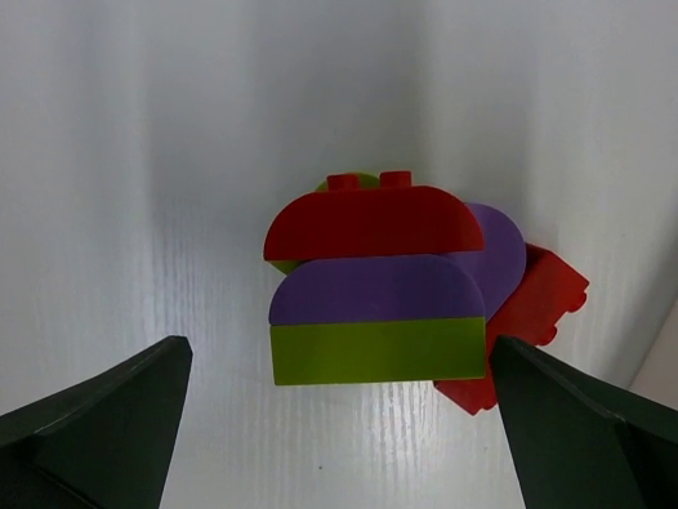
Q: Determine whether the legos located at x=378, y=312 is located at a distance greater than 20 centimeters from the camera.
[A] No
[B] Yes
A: [A] No
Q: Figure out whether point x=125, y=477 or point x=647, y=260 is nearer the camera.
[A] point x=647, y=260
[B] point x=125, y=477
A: [B] point x=125, y=477
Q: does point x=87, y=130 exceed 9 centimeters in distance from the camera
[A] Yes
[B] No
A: [A] Yes
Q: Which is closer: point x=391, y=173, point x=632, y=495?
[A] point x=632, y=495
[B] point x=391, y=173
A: [A] point x=632, y=495
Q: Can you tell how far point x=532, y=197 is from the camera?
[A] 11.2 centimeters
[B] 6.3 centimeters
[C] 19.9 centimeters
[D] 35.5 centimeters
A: [C] 19.9 centimeters
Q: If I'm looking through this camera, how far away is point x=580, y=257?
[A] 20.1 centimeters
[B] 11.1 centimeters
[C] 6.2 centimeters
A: [A] 20.1 centimeters
